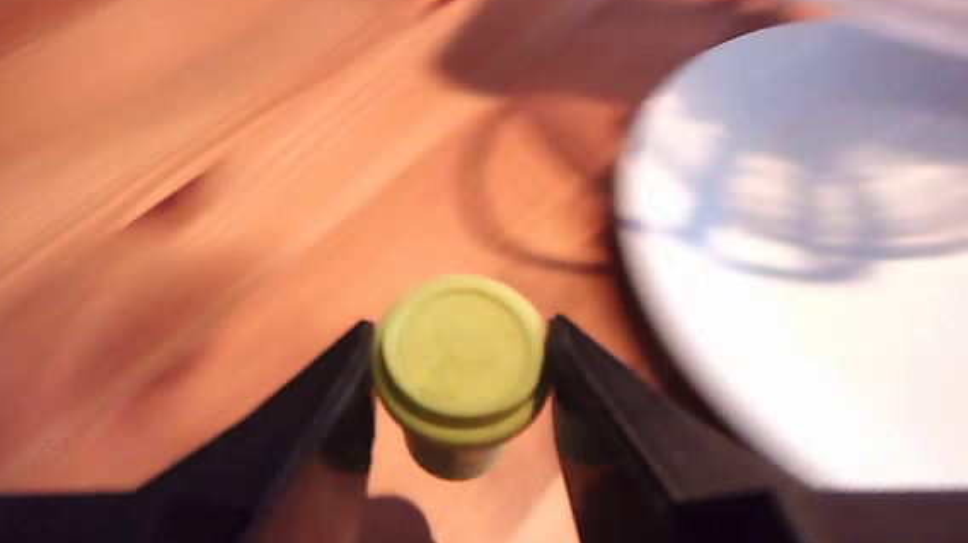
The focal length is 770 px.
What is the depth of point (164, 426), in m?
0.193
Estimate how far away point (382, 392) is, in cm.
12.3
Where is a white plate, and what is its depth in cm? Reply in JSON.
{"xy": [805, 266], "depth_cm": 22.6}
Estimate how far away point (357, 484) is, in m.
0.115
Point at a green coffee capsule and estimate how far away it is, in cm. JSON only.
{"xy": [459, 365], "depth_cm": 12.2}
